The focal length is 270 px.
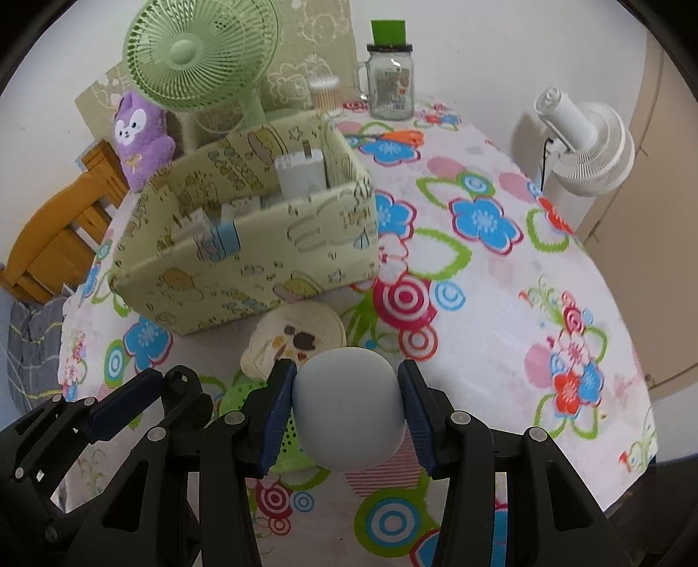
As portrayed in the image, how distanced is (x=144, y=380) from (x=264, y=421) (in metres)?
0.085

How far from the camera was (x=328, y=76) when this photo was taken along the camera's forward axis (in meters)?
0.394

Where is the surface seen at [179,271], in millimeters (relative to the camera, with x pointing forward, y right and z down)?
(143, -104, -17)

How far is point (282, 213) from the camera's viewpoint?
0.456 ft

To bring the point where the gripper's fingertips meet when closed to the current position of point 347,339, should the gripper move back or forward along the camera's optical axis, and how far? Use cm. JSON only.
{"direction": "forward", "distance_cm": 7.3}

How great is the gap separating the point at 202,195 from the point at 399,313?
9.43 inches

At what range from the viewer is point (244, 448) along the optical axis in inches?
2.60

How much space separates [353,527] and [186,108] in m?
0.489

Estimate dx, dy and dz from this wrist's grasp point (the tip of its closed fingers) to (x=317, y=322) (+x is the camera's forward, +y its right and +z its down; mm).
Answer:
(70, -23, -19)

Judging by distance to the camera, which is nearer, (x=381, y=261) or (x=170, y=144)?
(x=381, y=261)

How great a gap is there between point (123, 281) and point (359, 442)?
0.172 meters

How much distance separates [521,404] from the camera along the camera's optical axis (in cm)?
15.8

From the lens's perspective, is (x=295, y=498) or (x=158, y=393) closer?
(x=158, y=393)

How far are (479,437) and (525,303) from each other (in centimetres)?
18.0

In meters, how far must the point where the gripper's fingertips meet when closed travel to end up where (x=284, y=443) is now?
0.085

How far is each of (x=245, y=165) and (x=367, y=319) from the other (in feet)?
0.654

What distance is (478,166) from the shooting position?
11.62 inches

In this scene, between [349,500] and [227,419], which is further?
[349,500]

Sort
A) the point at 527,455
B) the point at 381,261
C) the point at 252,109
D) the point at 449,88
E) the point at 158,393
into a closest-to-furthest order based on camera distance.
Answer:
the point at 527,455 → the point at 158,393 → the point at 381,261 → the point at 252,109 → the point at 449,88

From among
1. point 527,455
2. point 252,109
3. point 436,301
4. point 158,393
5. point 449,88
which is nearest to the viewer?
point 527,455

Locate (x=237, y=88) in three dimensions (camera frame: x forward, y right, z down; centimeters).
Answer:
(24.7, -14.2, -27.3)

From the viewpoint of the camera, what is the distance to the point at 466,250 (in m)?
0.231

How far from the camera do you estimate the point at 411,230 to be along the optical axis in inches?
9.78

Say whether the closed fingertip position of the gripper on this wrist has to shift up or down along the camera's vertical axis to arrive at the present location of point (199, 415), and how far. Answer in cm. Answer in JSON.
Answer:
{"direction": "down", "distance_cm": 1.9}

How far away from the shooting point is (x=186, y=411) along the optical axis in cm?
9.6

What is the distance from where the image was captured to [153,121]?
0.308 metres

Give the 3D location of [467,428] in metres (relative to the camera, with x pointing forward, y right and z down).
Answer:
(0.069, 0.036, 0.039)
